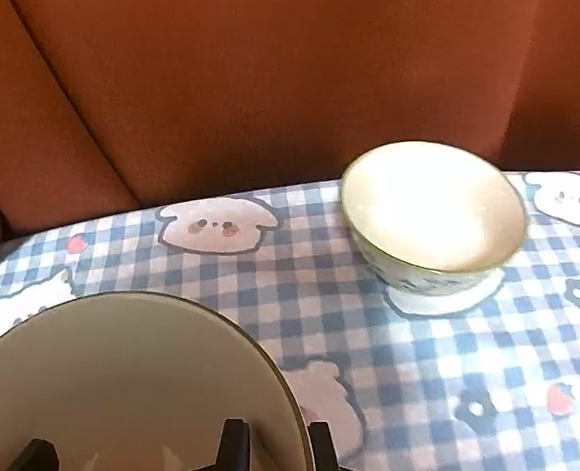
depth at the small white bowl at (436, 213): 32.5 centimetres
depth of the point at (534, 140): 37.4 centimetres
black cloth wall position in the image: Not visible
farthest of the point at (169, 254) and the point at (306, 343): The point at (169, 254)
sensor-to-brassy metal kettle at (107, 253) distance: Not in this picture
